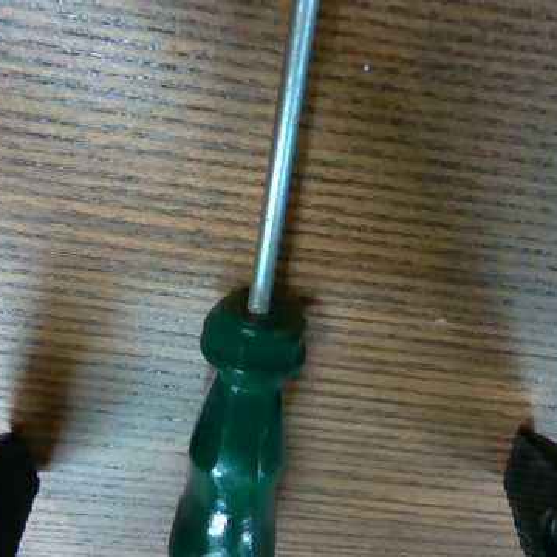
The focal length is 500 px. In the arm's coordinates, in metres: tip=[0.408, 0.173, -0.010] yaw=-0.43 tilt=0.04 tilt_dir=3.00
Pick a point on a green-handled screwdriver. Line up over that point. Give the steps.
Green-handled screwdriver: pixel (223, 526)
Spot straight below the gripper: (270, 457)
Offset right in the picture ≈ -0.007 m
Offset up in the picture ≈ -0.001 m
Picture right, in the arm's axes = (cos(yaw), sin(yaw)) = (cos(-0.43), sin(-0.43)) = (0.909, -0.417)
Picture up, in the arm's axes = (-sin(yaw), cos(yaw)) = (0.417, 0.909)
Move = offset right · picture right + offset up · picture up = -0.007 · (0.909, -0.417) + (-0.001) · (0.417, 0.909) = (-0.007, 0.002) m
New position = tip + move = (0.408, 0.173) + (-0.007, 0.002) = (0.401, 0.175) m
Distance to move = √((-0.007)² + 0.002²) = 0.007 m
Lined up already (within 0.02 m)? 0.007 < 0.02, so yes
